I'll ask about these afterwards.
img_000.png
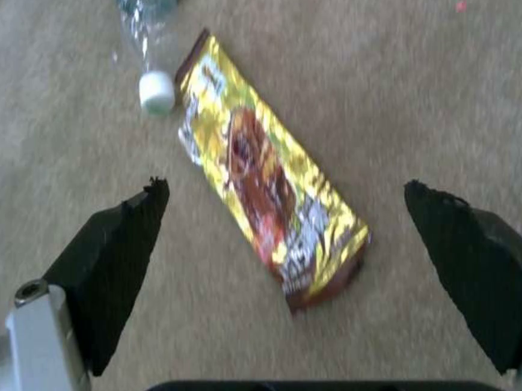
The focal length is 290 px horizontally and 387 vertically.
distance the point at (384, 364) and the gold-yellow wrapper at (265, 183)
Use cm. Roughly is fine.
13 centimeters.
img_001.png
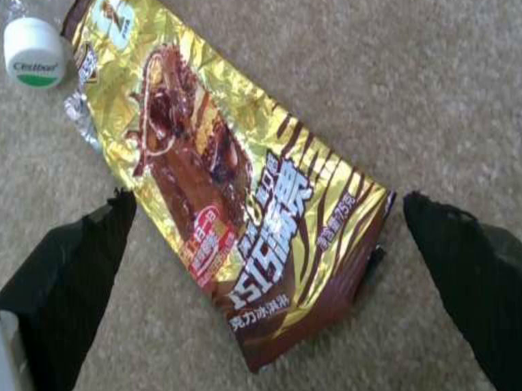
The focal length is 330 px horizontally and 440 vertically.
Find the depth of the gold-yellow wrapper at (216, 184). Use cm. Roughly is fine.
16 centimeters.
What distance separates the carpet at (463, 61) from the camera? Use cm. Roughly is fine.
15 centimeters.
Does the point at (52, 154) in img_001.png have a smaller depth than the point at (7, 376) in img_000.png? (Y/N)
N.
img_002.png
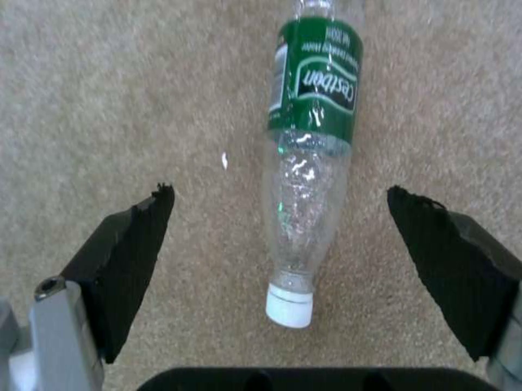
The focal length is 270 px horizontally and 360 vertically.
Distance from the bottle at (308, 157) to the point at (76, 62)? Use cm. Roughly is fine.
23 centimeters.
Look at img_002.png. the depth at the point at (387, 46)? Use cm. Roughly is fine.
22 centimeters.
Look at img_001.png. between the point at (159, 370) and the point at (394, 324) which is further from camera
The point at (159, 370).
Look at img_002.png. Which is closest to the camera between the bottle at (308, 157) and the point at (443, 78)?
The bottle at (308, 157).
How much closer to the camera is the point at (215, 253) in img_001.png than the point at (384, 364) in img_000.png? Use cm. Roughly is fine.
6 centimeters.
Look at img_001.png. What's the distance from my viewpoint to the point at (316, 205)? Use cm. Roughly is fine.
14 centimeters.
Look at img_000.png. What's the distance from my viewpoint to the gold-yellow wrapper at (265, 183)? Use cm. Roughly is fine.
24 centimeters.
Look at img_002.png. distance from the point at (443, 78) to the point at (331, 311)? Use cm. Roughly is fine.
17 centimeters.
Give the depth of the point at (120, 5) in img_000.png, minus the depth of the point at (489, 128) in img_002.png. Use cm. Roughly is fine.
8 centimeters.
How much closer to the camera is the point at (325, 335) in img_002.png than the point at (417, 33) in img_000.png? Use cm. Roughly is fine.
3 centimeters.
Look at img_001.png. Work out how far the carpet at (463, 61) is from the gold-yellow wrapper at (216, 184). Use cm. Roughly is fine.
12 centimeters.
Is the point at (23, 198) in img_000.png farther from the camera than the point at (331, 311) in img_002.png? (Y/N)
Y.
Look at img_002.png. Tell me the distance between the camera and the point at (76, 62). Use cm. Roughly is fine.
25 centimeters.
